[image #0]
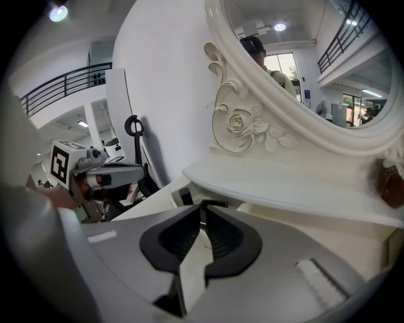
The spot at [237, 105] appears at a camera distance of 8.0 inches.
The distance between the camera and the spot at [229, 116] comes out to 9.1 inches.
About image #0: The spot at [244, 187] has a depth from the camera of 6.2 inches.
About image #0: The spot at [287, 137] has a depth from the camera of 6.4 inches.
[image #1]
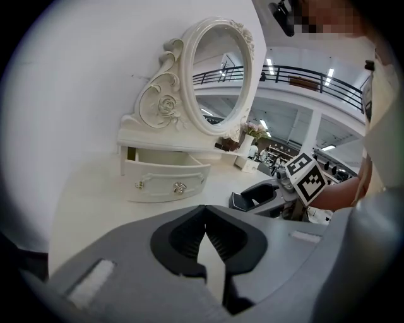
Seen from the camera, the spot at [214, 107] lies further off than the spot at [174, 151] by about 135.1 inches.
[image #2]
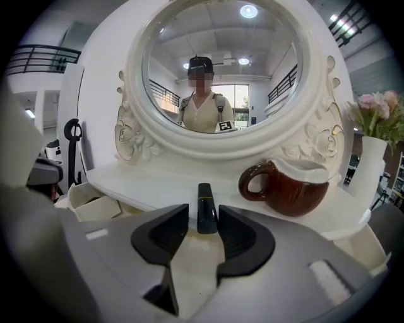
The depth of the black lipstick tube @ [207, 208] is 4.0 inches.
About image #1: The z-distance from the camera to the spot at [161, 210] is 5.9 inches.
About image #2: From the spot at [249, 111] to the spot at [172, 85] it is 139.2 inches.
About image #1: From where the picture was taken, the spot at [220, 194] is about 10.1 inches away.
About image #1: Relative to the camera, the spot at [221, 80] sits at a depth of 121.9 inches.
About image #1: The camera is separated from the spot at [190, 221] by 2.9 inches.
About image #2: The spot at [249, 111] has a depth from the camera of 160.2 inches.
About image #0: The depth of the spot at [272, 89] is 5.2 inches.
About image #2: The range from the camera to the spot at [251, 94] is 150.1 inches.
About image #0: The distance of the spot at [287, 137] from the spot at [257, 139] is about 2.7 inches.
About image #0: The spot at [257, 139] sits 8.2 inches from the camera.
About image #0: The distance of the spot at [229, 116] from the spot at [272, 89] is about 4.7 inches.
